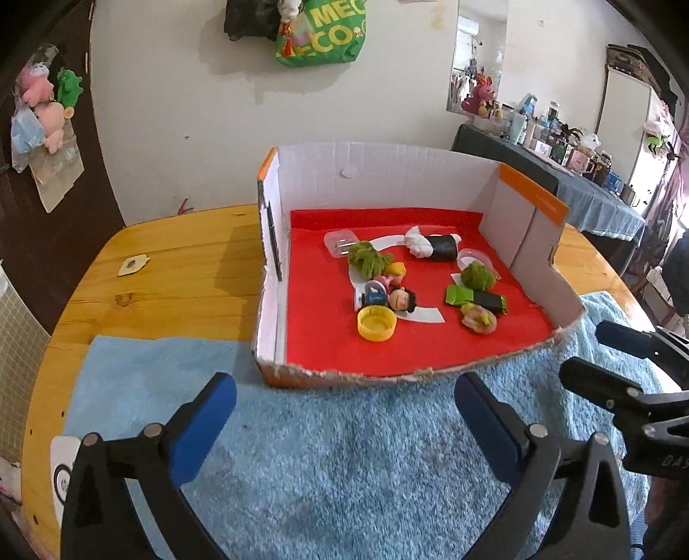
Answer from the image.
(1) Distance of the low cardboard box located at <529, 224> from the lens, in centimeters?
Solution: 23.9 cm
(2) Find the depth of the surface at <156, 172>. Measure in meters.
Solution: 0.952 m
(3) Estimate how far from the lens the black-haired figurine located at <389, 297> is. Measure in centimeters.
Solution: 21.9 cm
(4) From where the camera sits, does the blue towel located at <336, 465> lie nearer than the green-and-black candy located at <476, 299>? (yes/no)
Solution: yes
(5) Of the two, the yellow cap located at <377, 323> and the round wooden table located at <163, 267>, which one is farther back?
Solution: the round wooden table
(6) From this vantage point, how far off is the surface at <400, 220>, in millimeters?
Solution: 318 mm
